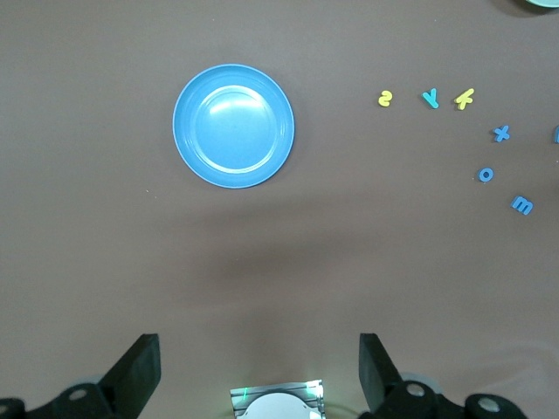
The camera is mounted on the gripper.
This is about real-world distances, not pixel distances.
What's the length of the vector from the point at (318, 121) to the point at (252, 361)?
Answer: About 19.3 inches.
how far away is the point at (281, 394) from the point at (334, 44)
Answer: About 26.7 inches.
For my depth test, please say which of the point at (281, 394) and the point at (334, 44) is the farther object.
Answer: The point at (281, 394).
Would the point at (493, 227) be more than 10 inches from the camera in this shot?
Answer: Yes.
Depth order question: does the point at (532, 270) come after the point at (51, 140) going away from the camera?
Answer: Yes.
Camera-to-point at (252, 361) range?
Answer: About 27.3 inches.
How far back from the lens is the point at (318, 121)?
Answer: About 22.7 inches.
